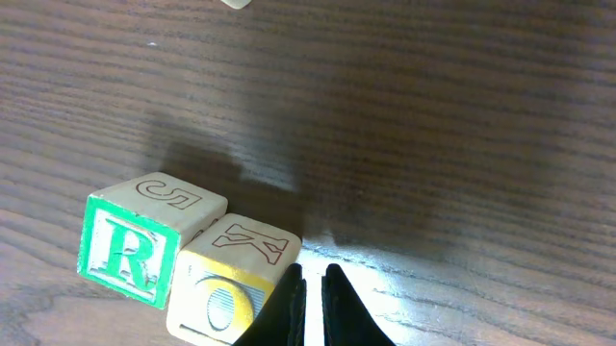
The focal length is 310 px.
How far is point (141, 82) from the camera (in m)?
0.109
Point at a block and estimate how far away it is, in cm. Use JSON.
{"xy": [148, 212], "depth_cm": 8.7}
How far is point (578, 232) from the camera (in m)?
0.093
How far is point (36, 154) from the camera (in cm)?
12.4
